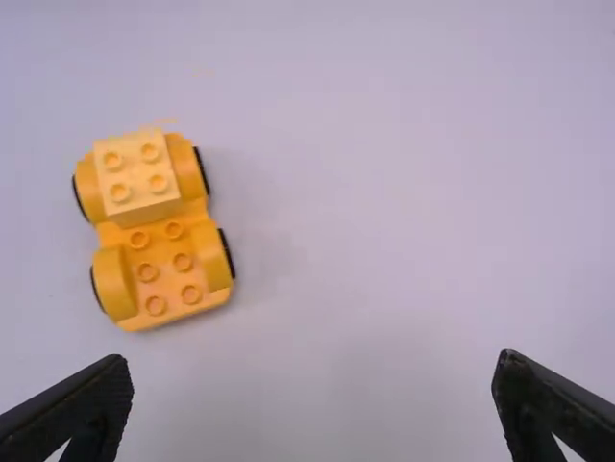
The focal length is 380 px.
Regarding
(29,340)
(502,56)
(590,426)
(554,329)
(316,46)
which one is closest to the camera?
(590,426)

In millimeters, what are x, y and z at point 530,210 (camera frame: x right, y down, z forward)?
(143, -16, 240)

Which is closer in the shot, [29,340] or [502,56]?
[29,340]

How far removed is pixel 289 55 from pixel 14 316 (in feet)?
0.713

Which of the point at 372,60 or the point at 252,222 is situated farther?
the point at 372,60

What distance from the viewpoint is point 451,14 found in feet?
0.955

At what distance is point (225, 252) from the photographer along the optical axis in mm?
179

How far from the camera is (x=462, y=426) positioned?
18.9 centimetres

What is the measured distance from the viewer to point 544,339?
0.212 meters

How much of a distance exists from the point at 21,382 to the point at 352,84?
0.807 feet

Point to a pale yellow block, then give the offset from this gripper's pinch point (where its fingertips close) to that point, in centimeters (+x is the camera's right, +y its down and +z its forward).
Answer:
[137,178], offset (-7.7, -6.0, 7.2)

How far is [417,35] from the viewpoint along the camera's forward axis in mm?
278

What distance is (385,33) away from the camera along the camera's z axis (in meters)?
0.274

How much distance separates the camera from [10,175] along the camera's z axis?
0.198m

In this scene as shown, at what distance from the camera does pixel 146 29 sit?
243mm

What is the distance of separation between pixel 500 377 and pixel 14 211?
22.8 centimetres

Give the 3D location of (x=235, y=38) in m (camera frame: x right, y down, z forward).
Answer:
(-0.049, -0.132, 0.251)

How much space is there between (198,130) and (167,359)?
13.0 cm
